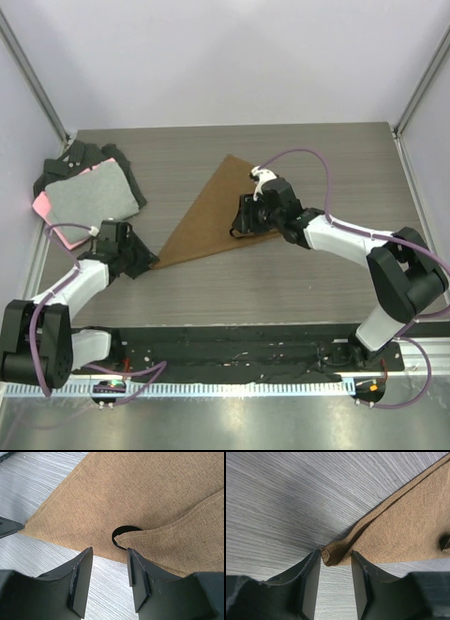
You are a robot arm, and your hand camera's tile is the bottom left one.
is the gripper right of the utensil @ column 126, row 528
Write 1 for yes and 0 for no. 0
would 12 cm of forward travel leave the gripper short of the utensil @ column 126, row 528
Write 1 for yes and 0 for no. 0
